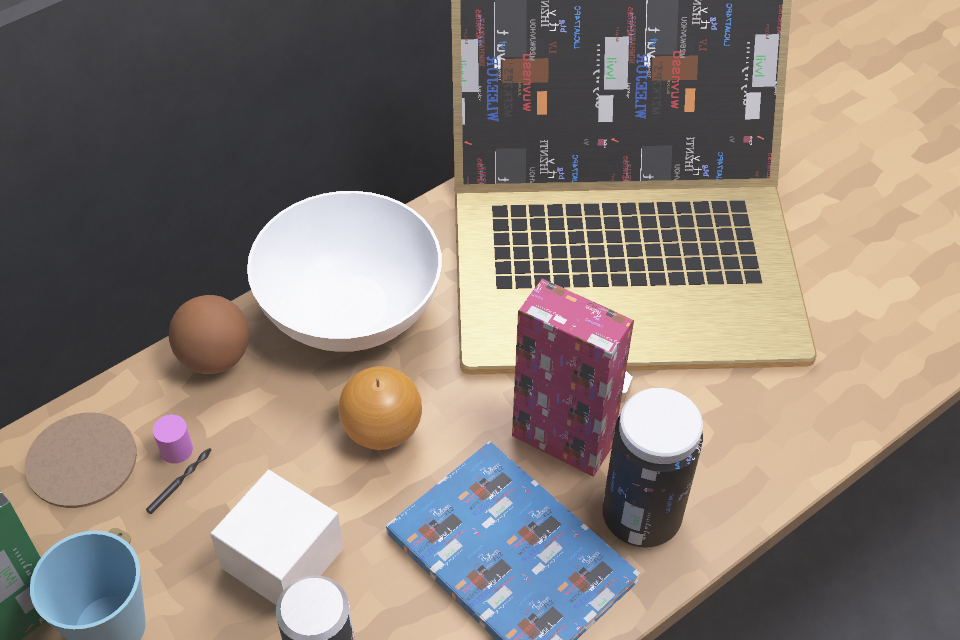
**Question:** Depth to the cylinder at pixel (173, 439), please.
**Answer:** 1.15 m.

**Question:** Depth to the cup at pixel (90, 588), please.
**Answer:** 1.07 m.

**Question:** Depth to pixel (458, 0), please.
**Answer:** 1.29 m.

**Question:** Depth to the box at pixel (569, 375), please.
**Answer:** 1.07 m.

